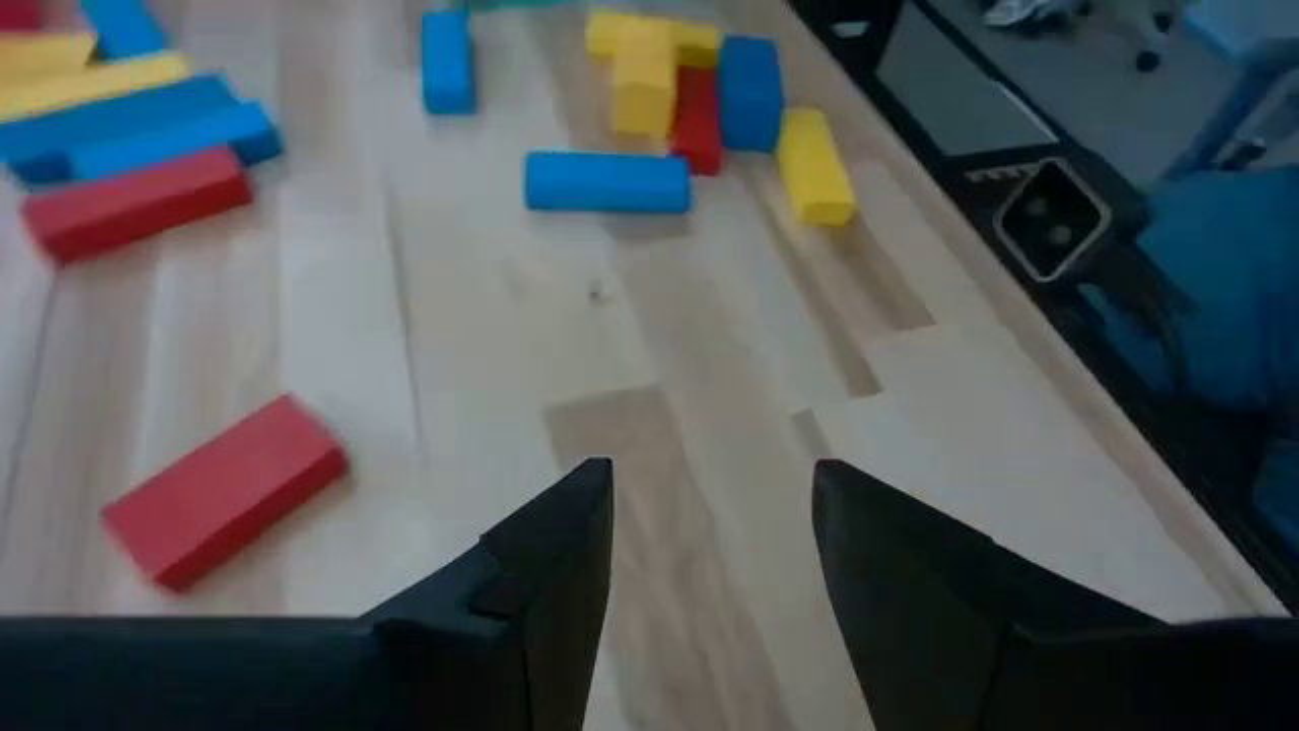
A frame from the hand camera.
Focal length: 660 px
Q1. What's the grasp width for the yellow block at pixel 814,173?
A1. 2.9 centimetres.

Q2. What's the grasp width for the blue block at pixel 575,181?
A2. 2.6 centimetres.

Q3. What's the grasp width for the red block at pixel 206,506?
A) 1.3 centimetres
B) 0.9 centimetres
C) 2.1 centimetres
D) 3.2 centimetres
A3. D

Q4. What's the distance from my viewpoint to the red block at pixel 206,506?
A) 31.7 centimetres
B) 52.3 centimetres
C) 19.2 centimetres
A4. C

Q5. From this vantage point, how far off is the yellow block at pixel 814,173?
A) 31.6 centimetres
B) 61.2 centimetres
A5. A

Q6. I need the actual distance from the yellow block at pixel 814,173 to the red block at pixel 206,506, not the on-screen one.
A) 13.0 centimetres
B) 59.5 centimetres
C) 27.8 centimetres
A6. C

